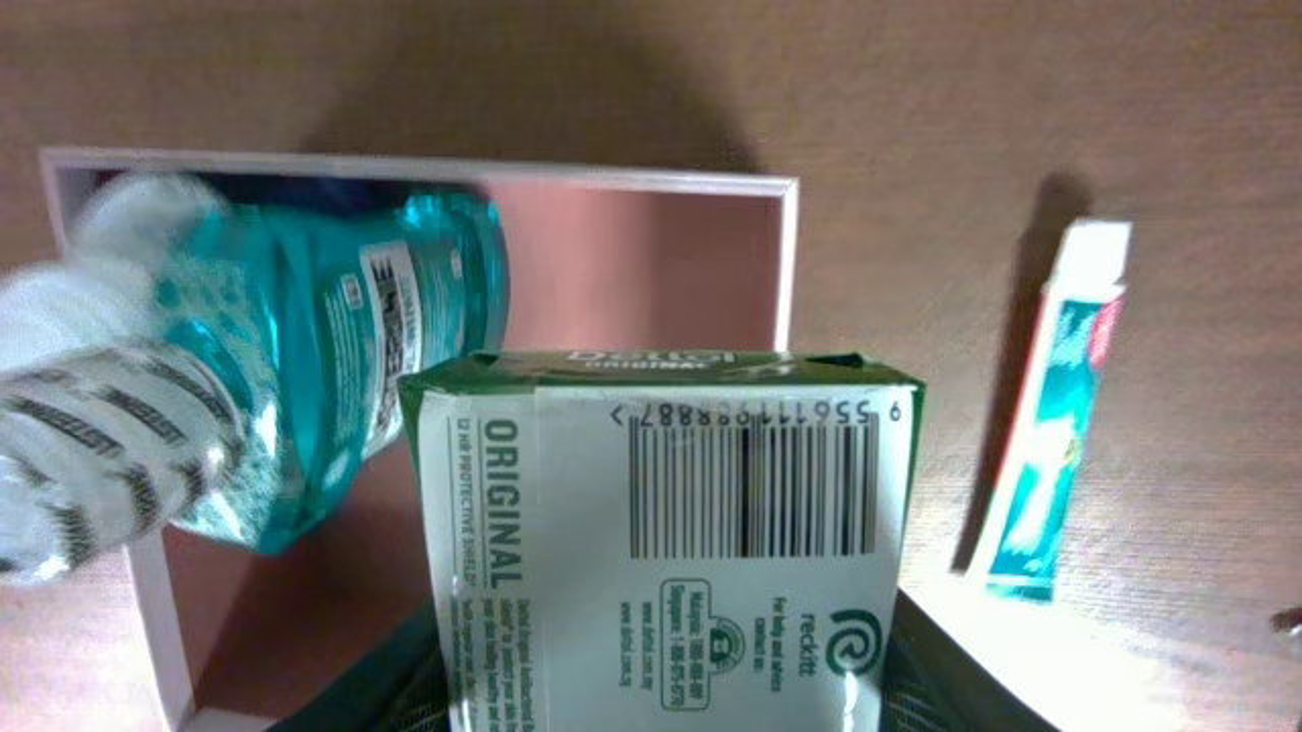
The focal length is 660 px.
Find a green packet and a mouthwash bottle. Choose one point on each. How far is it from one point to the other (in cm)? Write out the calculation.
Green packet: at (666, 486), depth ≈ 6.8 cm
Mouthwash bottle: at (210, 425), depth ≈ 11.6 cm
Gap across the image ≈ 7.9 cm
Depth gap = 11.6 - 6.8 = 4.8 cm
Straight-line distance = √(gap across the image² + depth gap²) = √(7.9² + 4.8²) = 9.2 cm
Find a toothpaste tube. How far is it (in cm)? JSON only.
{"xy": [1014, 560], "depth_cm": 24.9}
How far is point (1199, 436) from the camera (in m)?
0.24
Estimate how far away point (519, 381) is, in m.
0.07
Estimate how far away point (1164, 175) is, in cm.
21.9
